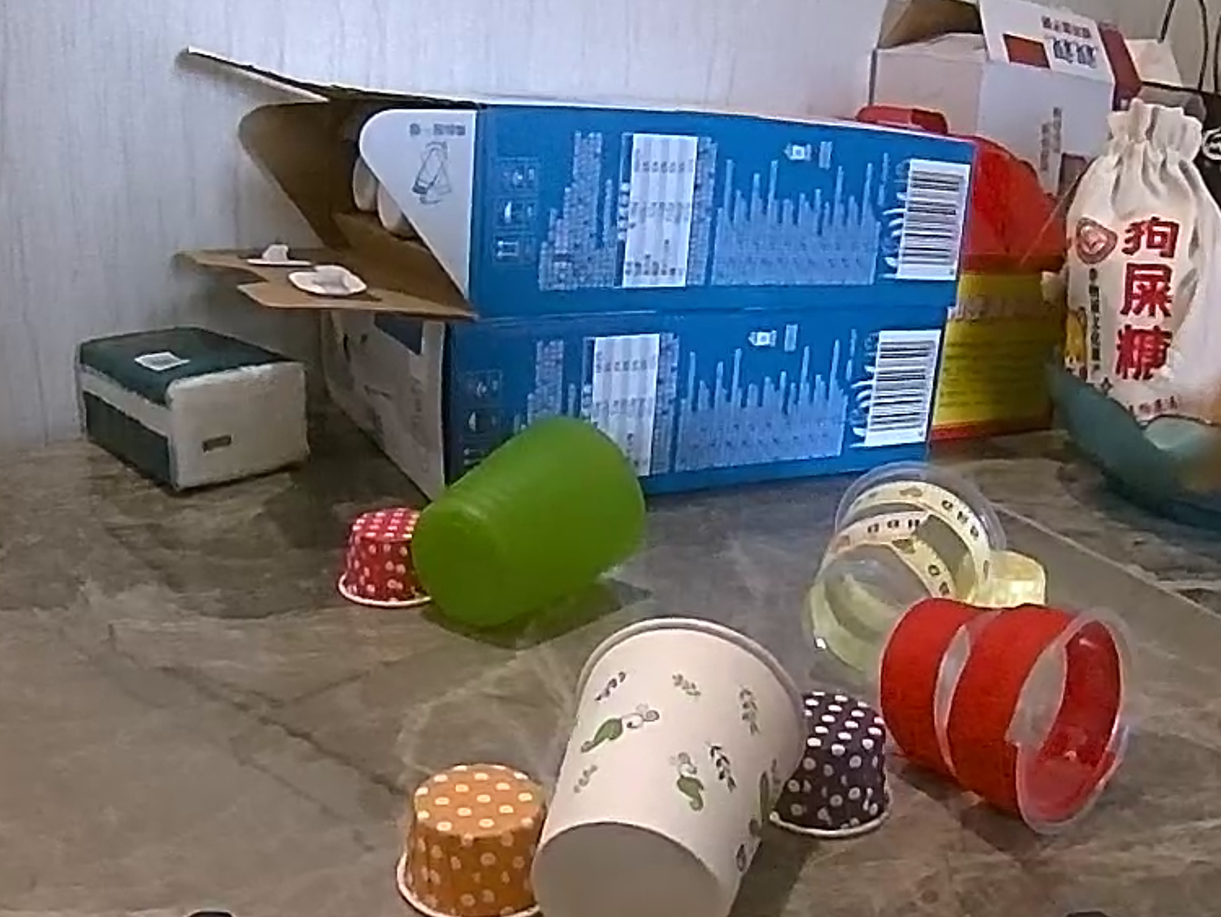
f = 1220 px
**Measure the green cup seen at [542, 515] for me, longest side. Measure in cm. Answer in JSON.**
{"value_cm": 10.2}

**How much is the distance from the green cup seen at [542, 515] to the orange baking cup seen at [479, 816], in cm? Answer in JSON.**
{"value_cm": 18.5}

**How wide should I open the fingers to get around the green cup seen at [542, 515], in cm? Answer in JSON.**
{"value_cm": 6.7}

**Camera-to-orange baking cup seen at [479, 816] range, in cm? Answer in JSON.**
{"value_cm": 33.9}

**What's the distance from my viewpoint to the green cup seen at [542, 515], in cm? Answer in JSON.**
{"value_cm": 49.4}

